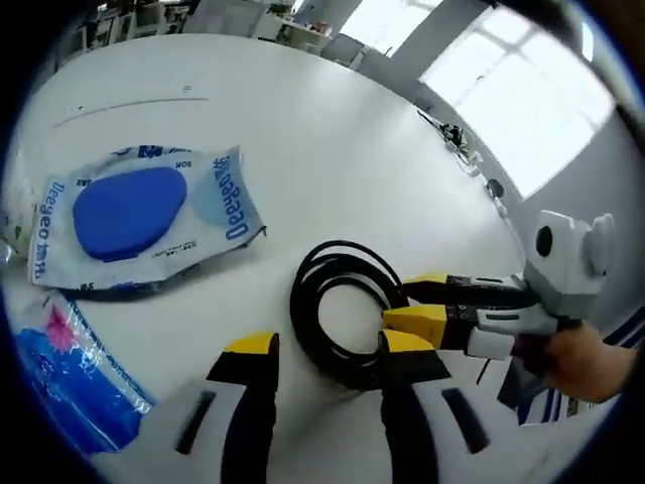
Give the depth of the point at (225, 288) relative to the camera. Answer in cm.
12.7 cm
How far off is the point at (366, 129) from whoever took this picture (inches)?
14.5 in
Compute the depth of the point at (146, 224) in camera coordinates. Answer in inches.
4.1 in
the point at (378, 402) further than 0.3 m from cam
no
